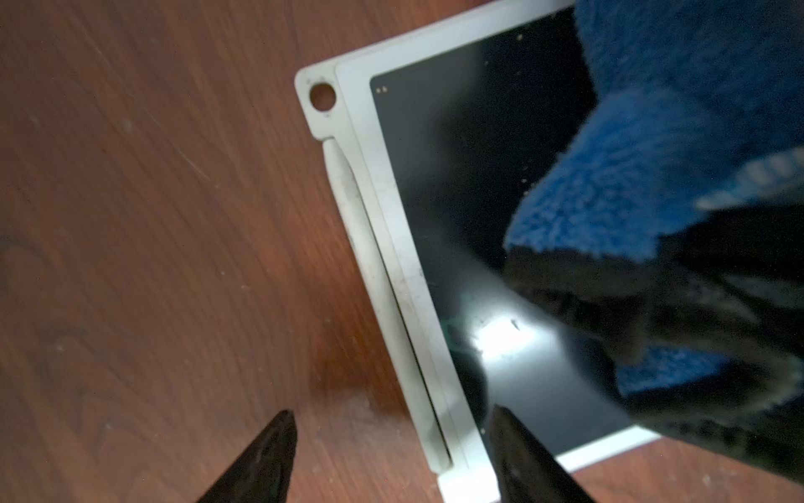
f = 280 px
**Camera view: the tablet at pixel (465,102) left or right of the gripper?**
Right.

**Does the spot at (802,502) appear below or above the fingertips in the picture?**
Below.

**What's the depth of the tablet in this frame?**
Around 91 mm.

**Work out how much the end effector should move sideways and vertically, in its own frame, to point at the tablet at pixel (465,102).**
Right: 22 mm; up: 89 mm.

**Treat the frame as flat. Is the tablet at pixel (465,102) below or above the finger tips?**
Above.

